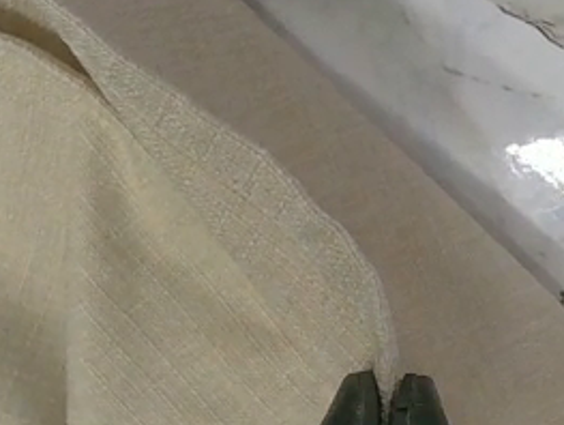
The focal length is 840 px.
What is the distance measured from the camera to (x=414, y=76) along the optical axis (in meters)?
0.182

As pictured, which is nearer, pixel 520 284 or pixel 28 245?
pixel 520 284

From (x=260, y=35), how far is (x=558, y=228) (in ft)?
0.259

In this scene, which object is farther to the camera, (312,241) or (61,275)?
(61,275)

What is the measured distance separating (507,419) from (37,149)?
0.423ft

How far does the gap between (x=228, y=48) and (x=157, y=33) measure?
0.014 metres

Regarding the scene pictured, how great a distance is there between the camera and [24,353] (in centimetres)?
24.5

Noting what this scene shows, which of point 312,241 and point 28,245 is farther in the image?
point 28,245

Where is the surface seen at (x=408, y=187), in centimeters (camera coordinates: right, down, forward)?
(2.8, -0.5, 18.5)

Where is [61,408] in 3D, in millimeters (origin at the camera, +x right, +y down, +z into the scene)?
(-61, 56, 246)

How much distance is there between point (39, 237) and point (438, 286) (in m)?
0.106

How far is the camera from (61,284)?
0.232 m

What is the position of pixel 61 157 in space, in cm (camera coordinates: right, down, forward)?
(-5.2, -1.3, 21.6)

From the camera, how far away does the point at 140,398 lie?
233 mm

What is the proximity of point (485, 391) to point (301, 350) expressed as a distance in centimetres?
5.2

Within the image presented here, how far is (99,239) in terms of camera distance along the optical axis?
22.0 centimetres

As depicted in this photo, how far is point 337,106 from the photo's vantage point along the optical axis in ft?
0.603

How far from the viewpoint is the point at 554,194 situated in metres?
0.185

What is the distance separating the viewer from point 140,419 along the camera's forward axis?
236 mm

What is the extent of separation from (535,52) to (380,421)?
0.092 meters

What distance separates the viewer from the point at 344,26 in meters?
0.182
